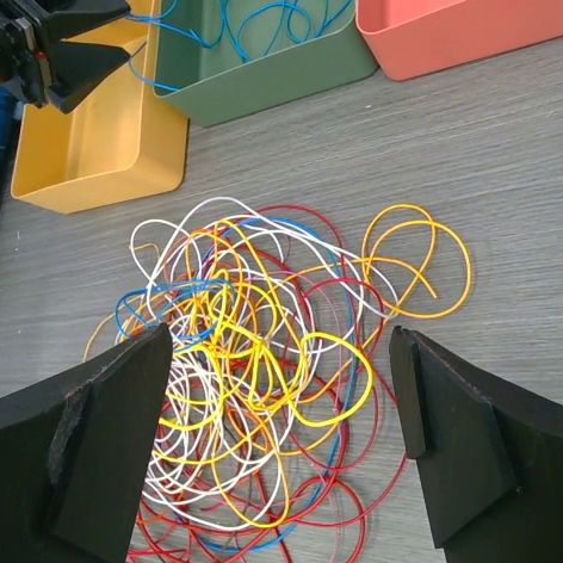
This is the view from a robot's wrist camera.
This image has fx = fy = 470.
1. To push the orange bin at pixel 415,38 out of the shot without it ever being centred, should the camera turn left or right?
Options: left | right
left
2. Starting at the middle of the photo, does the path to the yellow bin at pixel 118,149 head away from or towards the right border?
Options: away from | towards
away from
